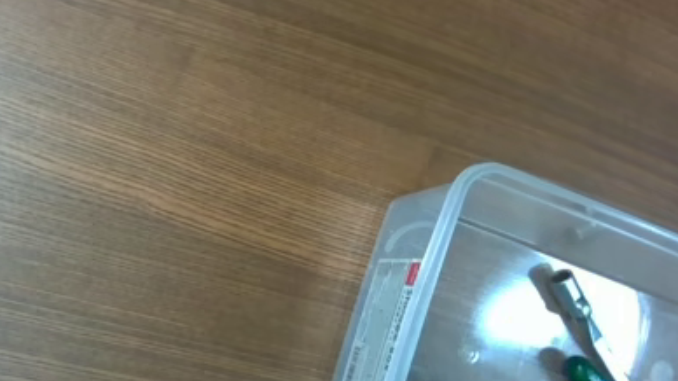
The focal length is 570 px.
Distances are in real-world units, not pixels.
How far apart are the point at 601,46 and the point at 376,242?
0.718 feet

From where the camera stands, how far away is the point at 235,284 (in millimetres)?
332

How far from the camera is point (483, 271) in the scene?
0.386 m

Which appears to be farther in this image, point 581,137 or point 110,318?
point 581,137

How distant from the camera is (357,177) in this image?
36.3 cm

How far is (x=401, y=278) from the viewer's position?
0.292m

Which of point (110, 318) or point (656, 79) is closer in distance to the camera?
point (110, 318)

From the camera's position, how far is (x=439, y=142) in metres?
0.383

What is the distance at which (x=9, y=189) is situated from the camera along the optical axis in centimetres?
29.4

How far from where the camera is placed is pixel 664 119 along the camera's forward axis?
0.444m

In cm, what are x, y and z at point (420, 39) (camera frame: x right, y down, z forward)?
(5.1, -9.8, 38.5)

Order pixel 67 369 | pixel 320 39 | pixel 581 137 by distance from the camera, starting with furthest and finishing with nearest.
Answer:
pixel 581 137 → pixel 320 39 → pixel 67 369

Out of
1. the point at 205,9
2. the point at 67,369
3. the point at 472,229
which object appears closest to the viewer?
the point at 67,369

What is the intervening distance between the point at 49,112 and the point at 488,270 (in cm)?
29.0

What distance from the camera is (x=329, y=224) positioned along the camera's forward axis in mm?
355

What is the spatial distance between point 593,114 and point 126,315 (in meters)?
0.341

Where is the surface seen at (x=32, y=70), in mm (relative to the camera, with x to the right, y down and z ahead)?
(-173, -68, 303)

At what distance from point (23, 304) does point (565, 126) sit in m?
0.367

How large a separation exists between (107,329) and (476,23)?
306 mm

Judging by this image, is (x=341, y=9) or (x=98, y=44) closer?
(x=98, y=44)

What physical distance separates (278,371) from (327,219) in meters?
0.098

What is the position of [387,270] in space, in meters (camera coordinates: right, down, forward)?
(0.026, 0.045, 0.326)

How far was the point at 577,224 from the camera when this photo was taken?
0.320 metres
